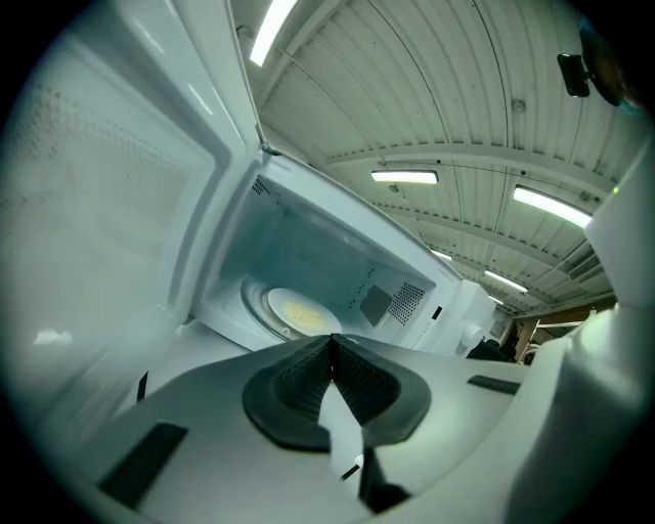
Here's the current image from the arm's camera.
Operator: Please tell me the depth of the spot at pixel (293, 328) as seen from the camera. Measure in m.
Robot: 0.22
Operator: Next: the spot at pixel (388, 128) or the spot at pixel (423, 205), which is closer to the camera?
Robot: spot at pixel (388, 128)
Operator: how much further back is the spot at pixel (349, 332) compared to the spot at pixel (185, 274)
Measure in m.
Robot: 0.19
